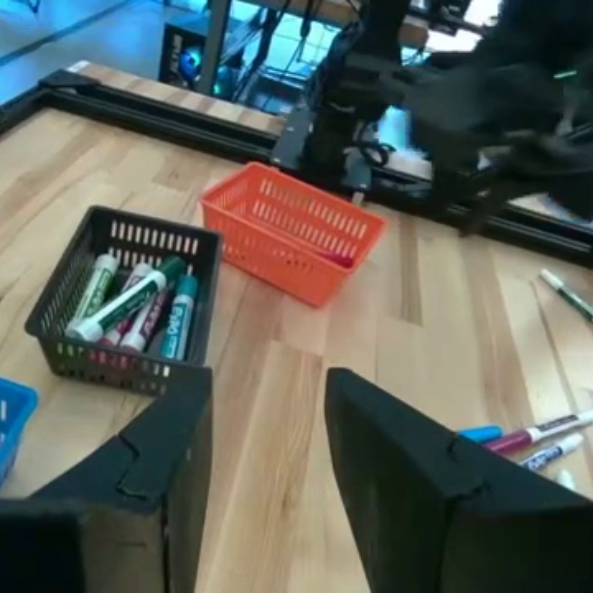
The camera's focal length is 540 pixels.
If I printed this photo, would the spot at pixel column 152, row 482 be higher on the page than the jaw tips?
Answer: No.
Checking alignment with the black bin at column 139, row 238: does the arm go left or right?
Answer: Left.
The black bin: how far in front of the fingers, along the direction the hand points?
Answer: Approximately 34.3 cm.
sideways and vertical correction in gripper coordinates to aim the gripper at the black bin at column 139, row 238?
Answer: Left by 8.3 cm, then down by 4.7 cm.
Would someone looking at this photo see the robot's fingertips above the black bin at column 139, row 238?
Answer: No.
